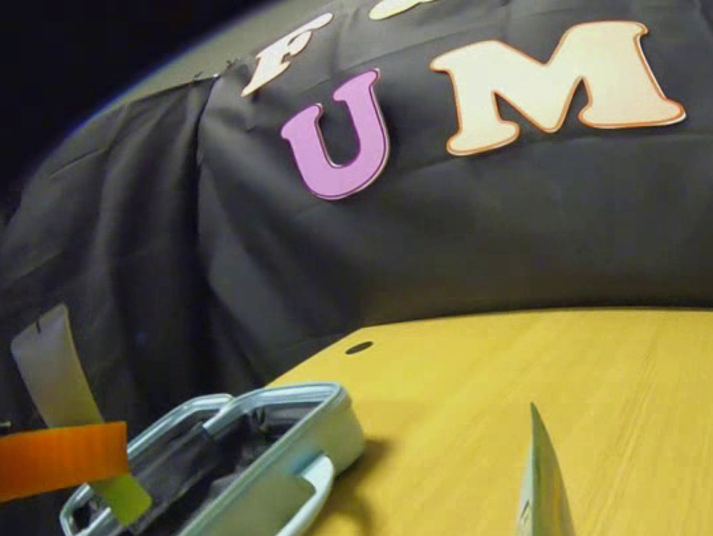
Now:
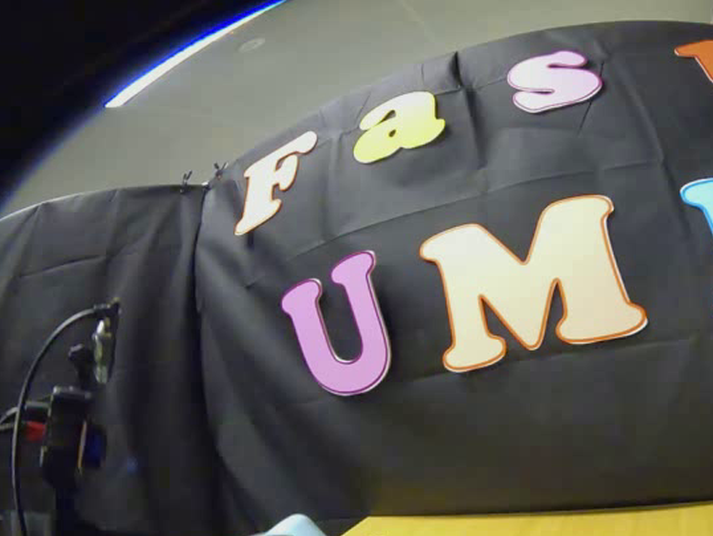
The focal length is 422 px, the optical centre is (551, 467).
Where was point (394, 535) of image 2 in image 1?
[383, 337]
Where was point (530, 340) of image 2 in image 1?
[548, 124]
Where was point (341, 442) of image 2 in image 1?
[334, 248]
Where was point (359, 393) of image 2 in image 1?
[354, 193]
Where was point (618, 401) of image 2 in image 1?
[650, 184]
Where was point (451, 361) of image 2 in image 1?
[456, 146]
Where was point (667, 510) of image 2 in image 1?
[704, 315]
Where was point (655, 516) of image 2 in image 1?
[689, 318]
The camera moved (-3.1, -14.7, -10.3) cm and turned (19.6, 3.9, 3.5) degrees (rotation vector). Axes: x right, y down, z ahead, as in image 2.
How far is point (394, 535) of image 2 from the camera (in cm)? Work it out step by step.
Same point in image 1: (383, 337)
Lens distortion: too large to triangulate
Depth by eye ≈ 80.7 cm
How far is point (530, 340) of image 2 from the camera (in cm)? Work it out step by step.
Same point in image 1: (548, 124)
Lens distortion: too large to triangulate
Depth by eye ≈ 66.7 cm
